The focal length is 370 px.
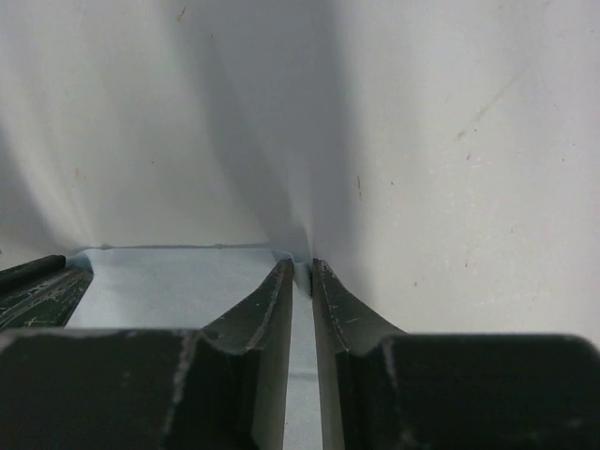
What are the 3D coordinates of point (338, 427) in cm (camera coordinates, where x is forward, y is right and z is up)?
(6.8, 0.6, -3.7)

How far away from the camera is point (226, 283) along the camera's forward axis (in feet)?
0.530

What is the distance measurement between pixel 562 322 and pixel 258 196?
0.130 meters

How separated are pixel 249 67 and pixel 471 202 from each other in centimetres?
9.5

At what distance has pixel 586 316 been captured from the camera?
14.0 centimetres

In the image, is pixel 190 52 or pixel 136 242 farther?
pixel 136 242

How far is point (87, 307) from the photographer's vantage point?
17.9 centimetres

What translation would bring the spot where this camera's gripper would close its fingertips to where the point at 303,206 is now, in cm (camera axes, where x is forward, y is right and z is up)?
(-0.4, 0.1, 2.5)

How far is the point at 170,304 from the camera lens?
0.170 m

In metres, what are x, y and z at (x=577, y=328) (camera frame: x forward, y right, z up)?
(0.142, 0.107, -0.039)

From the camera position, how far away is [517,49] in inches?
4.63

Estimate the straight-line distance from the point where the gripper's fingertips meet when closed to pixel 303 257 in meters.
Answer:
0.005

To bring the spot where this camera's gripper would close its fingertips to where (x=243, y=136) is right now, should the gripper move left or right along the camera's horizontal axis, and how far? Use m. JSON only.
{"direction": "left", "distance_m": 0.022}

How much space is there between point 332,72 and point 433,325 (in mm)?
107

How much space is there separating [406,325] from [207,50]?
134mm

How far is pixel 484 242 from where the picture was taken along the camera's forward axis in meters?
0.138

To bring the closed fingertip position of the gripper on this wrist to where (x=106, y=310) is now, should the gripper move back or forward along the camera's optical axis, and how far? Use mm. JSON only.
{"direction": "forward", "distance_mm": 28}

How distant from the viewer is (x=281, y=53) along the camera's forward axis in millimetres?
130

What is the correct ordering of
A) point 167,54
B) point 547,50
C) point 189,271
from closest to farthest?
1. point 547,50
2. point 167,54
3. point 189,271

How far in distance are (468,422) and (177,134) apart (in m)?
0.142

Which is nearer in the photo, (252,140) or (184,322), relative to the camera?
(252,140)

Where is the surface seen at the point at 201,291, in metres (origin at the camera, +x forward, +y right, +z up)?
(0.165, -0.046, -0.028)

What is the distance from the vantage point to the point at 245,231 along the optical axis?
0.153 m

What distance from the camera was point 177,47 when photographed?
0.135 metres

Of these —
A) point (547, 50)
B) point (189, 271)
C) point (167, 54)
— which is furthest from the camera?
point (189, 271)

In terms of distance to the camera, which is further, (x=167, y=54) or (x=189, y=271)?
(x=189, y=271)
